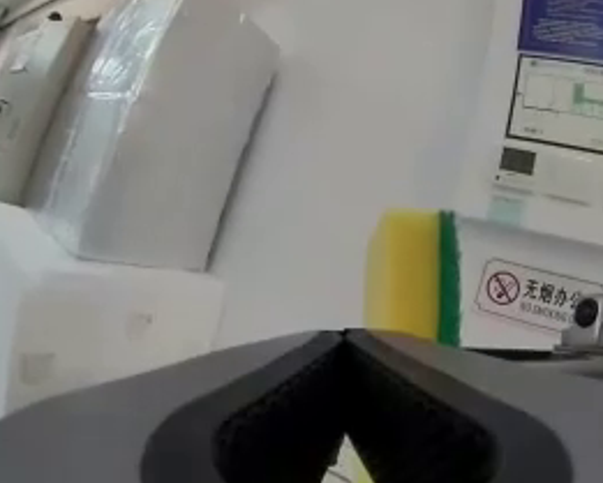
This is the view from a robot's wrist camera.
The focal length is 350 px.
What's the camera depth reading for the point at (474, 373)? Use a full sentence.
In this image, the depth of the point at (474, 373) is roughly 7.7 cm.
Depth reading at the point at (229, 93)? Use a full sentence.
The distance from the camera to the point at (229, 93) is 87.0 cm.
If I drew a straight line from the point at (292, 276) to the point at (135, 278), how long would it be? Use a full sentence.
The segment joining the point at (292, 276) and the point at (135, 278) has a length of 36.6 cm.
Find the depth of the point at (248, 269). Use a full sentence.
The point at (248, 269) is at a depth of 95.6 cm.
Work out how far the point at (481, 340) is from the point at (412, 176). Use a full sentence.
Taking depth into account, the point at (481, 340) and the point at (412, 176) are 38.8 cm apart.
If you measured straight from the point at (474, 373) to the point at (229, 93) with a ruler, what would you get? Use a full sentence.
The point at (229, 93) lies at a distance from the point at (474, 373) of about 92.8 cm.
Tell me the distance from the viewpoint to the point at (412, 176). Use a full sentence.
The distance from the camera to the point at (412, 176) comes out to 77.1 cm.
